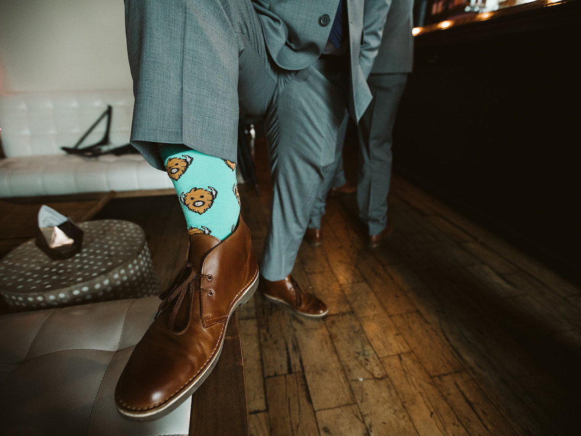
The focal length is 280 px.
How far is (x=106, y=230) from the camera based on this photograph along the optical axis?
987 millimetres

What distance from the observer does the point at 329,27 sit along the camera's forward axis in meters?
0.63

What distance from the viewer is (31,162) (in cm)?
180

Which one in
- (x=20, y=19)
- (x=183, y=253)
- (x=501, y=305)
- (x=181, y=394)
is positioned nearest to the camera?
(x=181, y=394)

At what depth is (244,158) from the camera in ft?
6.25

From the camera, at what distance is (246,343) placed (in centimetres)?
94

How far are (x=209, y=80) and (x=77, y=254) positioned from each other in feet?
2.54

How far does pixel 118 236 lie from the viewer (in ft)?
3.10

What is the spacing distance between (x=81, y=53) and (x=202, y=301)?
2.68 meters

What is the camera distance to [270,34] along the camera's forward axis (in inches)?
24.9

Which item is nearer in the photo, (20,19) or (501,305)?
(501,305)

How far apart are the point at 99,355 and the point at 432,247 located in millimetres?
1454

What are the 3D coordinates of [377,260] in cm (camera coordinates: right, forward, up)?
(42, 137, -21)

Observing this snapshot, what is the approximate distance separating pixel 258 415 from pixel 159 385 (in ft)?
1.58

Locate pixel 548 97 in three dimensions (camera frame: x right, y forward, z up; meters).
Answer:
(1.14, 1.25, 0.53)

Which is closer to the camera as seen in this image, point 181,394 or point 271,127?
point 181,394

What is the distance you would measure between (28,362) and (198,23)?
65 cm

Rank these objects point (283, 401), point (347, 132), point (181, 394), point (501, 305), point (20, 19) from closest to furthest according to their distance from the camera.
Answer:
1. point (181, 394)
2. point (283, 401)
3. point (501, 305)
4. point (20, 19)
5. point (347, 132)

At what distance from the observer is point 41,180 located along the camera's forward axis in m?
1.60

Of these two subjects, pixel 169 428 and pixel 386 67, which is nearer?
pixel 169 428

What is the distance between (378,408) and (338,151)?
3.69ft

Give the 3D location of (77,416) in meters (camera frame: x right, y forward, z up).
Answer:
(-0.32, 0.41, -0.30)

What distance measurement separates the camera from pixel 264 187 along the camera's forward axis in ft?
7.50
